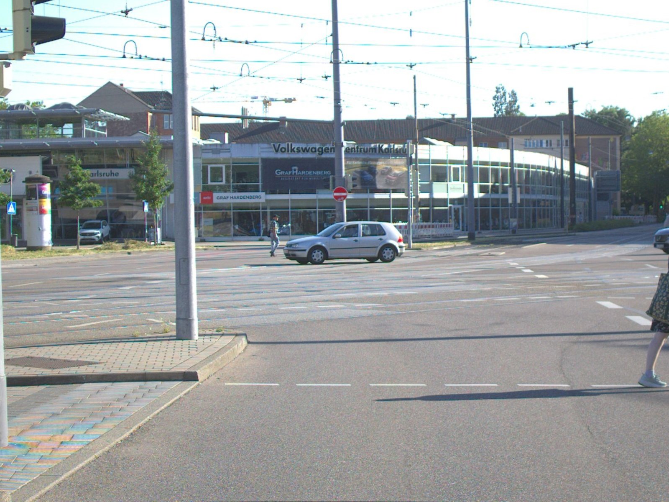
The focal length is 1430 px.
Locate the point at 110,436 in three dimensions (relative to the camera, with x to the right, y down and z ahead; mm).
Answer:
(-1570, 1294, 10017)

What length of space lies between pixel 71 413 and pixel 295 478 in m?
3.27

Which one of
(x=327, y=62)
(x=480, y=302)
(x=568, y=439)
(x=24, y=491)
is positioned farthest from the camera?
(x=327, y=62)

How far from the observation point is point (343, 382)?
1371 cm

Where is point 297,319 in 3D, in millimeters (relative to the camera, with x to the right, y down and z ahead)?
(-558, 1020, 21346)

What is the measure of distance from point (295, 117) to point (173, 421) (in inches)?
1903

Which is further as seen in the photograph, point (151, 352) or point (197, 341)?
point (197, 341)

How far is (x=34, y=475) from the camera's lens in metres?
8.47

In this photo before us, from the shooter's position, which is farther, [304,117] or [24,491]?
[304,117]

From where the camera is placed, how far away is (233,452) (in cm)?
954

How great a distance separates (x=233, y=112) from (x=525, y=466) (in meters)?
51.0

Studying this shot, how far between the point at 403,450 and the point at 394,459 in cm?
42

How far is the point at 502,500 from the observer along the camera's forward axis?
799 centimetres

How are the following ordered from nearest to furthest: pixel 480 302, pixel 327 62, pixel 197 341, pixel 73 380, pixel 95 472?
pixel 95 472 → pixel 73 380 → pixel 197 341 → pixel 480 302 → pixel 327 62

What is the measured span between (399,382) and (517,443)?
377cm

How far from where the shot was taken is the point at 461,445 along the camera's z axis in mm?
9926

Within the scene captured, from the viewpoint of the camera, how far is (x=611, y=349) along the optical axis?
58.1 ft

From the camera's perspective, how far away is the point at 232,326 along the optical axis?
66.9 ft

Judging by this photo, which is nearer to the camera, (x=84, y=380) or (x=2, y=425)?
(x=2, y=425)

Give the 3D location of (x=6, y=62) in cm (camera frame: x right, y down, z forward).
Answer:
(-214, -122, 932)

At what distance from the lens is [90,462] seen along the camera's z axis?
353 inches

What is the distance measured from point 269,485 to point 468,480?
1207 mm

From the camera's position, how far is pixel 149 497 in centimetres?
793
